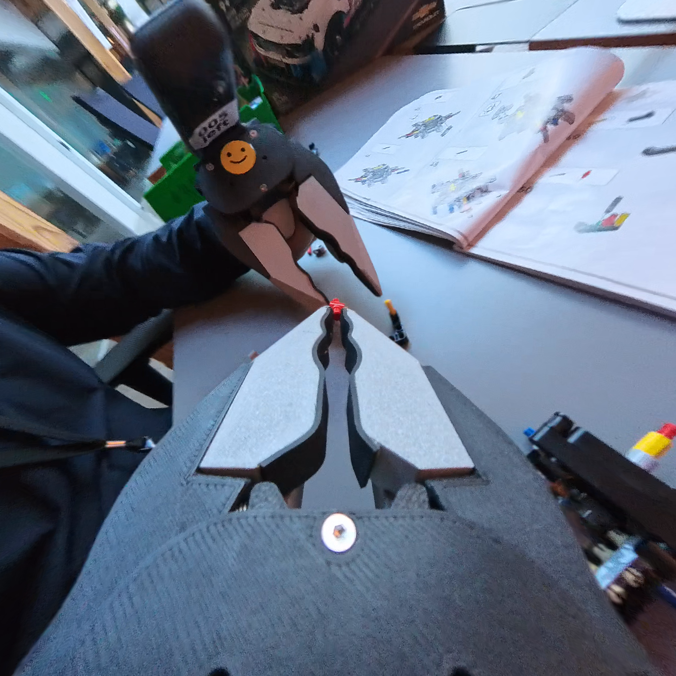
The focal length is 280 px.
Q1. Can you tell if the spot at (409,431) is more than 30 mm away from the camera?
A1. Yes

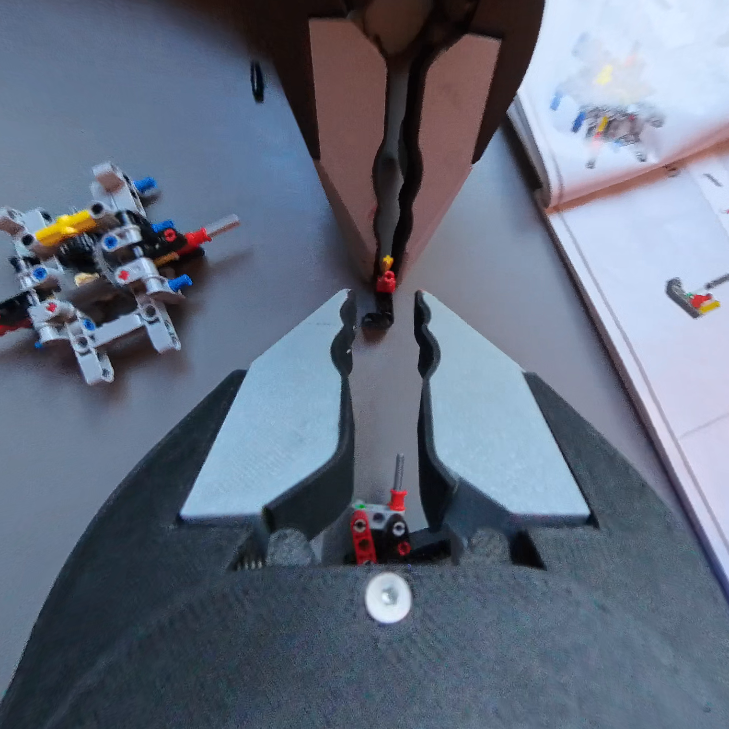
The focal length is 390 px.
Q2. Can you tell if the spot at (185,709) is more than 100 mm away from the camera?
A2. No

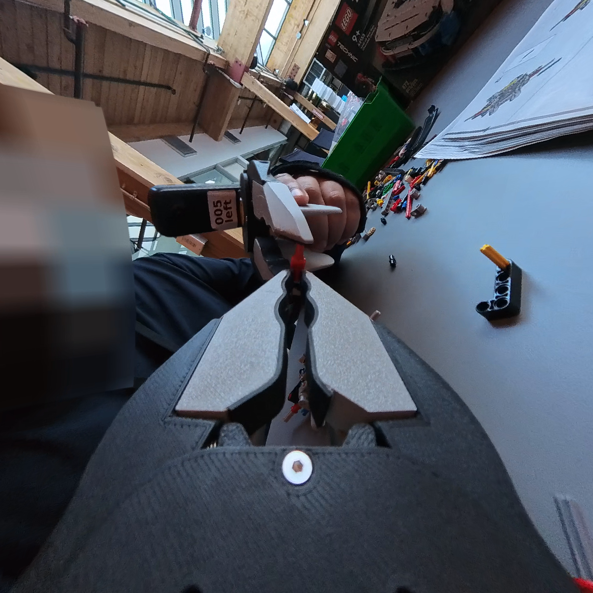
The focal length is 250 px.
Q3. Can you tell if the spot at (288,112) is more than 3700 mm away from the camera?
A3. Yes

